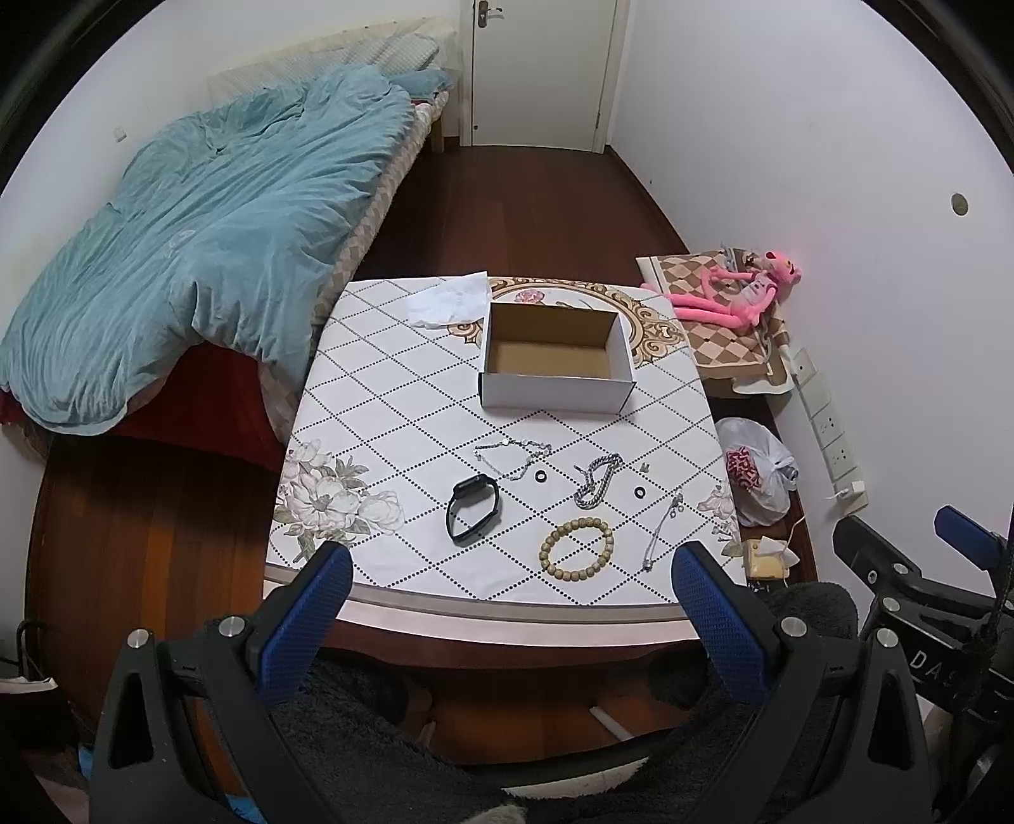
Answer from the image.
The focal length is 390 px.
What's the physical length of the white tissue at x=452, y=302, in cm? 13.5
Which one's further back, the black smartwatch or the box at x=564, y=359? box
